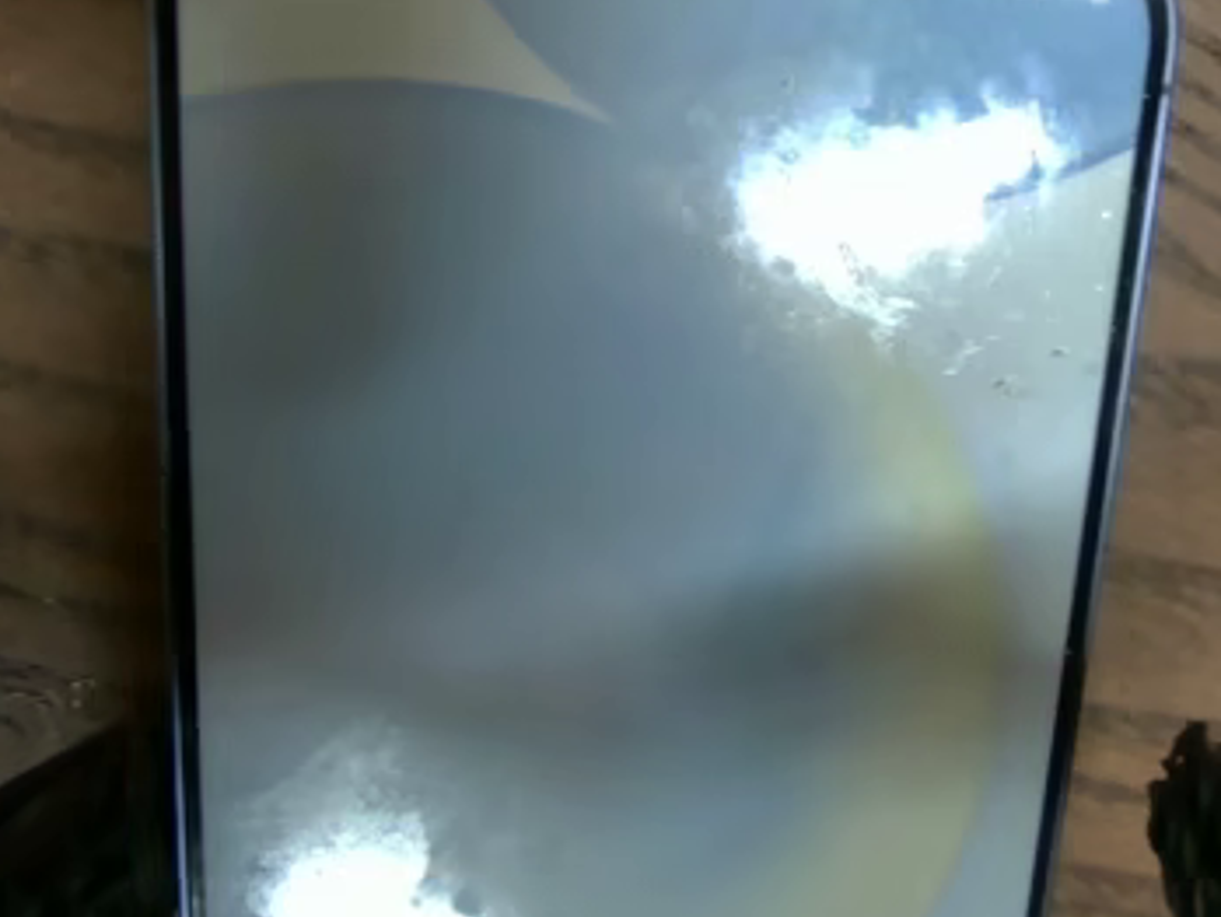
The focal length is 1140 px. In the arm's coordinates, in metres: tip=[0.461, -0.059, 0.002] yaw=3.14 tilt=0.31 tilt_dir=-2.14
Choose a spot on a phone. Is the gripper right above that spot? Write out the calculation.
Phone: at (662, 148)
Where the gripper would land: (673, 792)
Error right in the picture ≈ -0.001 m
Error up in the picture ≈ 0.053 m
Picture right, in the arm's axes = (cos(yaw), sin(yaw)) = (cos(3.14), sin(3.14)) = (-1.000, 0.002)
Picture up, in the arm's axes = (-sin(yaw), cos(yaw)) = (-0.002, -1.000)
Move = error right · picture right + error up · picture up = -0.001 · (-1.000, 0.002) + 0.053 · (-0.002, -1.000) = (0.001, -0.053) m
Target = tip + move = (0.461, -0.059) + (0.001, -0.053) = (0.462, -0.112) m
Distance to move = √(0.001² + (-0.053)²) = 0.053 m
Lined up (within 0.02 m)? 0.053 ≥ 0.02, so no
